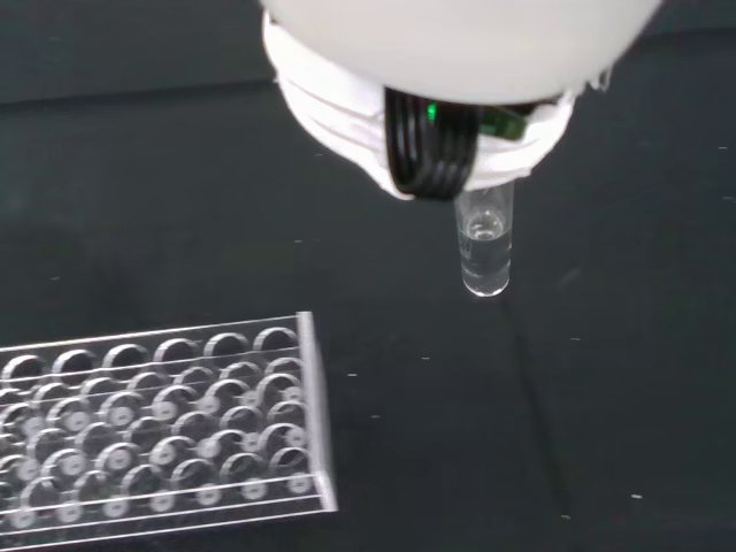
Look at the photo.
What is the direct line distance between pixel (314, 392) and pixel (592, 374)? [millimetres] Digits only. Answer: 172
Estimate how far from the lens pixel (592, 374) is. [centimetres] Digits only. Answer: 40.1
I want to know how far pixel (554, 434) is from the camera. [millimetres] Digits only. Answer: 383
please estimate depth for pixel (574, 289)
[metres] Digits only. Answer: 0.430
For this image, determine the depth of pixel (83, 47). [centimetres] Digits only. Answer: 53.4
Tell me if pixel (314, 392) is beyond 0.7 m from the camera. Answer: no
